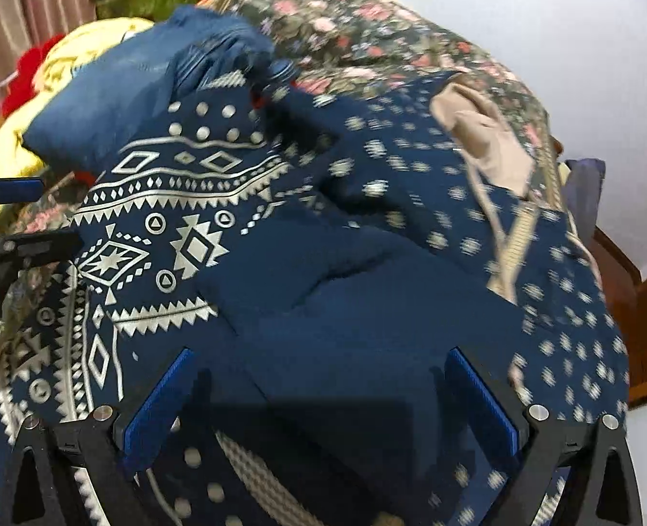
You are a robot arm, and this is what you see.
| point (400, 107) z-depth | 9 inches |
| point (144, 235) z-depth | 5 inches |
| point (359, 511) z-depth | 4 inches |
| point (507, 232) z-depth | 7 inches |
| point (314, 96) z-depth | 6 inches |
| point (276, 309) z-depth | 6 inches |
